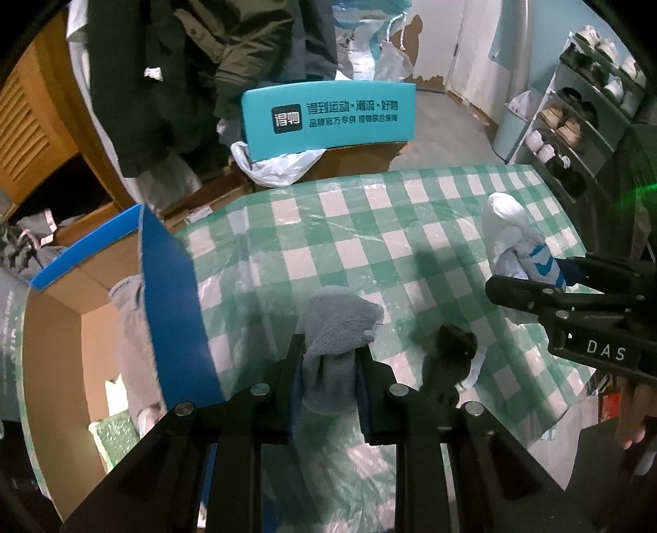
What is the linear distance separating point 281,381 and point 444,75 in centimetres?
201.1

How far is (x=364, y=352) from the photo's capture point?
0.334 feet

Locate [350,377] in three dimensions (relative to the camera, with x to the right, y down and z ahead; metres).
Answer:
(0.010, 0.042, 0.099)

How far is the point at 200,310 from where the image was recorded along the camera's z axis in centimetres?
24.0

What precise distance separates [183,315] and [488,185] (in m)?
0.455

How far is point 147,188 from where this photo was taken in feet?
1.667

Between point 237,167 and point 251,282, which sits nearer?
point 251,282

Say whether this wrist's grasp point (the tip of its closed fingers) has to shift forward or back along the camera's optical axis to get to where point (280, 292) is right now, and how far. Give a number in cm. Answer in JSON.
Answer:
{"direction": "forward", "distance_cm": 11.3}

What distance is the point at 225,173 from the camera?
677 mm

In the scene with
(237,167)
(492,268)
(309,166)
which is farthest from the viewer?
(237,167)

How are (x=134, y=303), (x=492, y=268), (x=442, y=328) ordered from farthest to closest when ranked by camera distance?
(x=442, y=328)
(x=134, y=303)
(x=492, y=268)

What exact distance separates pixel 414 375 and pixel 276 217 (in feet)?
0.750

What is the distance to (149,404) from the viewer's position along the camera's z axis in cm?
15.9

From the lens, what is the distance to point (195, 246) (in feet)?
0.889

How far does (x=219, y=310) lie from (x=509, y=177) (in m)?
0.505

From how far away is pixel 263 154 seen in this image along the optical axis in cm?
40.3

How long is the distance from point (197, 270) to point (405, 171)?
0.983ft

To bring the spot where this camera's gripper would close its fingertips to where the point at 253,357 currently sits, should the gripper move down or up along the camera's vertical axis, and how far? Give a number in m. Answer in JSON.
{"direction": "down", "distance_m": 0.039}

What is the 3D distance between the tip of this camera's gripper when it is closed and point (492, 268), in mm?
121

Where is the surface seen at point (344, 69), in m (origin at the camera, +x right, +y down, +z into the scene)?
(0.034, -0.399, 0.363)

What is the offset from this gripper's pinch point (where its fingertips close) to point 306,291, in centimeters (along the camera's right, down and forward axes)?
(-2.0, -2.0, 12.0)

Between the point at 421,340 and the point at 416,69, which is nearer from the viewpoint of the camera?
the point at 421,340

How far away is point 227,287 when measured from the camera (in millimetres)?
247

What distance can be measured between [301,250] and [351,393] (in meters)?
0.191

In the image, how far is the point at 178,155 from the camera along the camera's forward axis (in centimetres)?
59.1

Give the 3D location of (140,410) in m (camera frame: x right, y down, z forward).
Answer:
(-0.166, 0.120, 0.154)

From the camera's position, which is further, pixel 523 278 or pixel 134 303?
pixel 134 303
